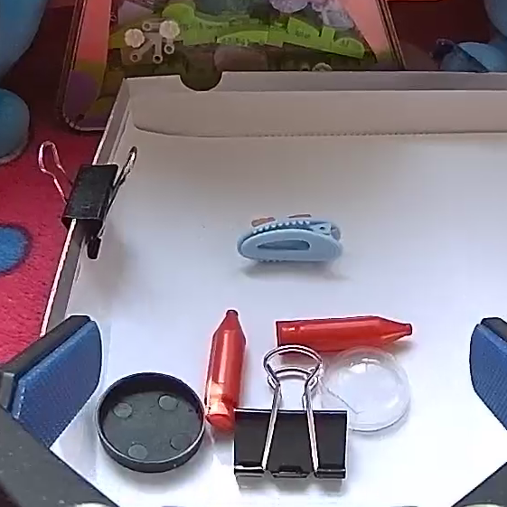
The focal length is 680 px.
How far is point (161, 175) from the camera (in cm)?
30.5
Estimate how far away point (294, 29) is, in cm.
33.2
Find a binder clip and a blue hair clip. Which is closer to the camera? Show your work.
Binder clip: at (281, 443), depth ≈ 18.5 cm
Blue hair clip: at (281, 239), depth ≈ 25.5 cm
Compare the depths: 18.5 < 25.5
Closer: binder clip
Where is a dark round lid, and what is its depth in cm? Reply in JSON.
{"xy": [150, 414], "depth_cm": 19.9}
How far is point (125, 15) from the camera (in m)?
0.325
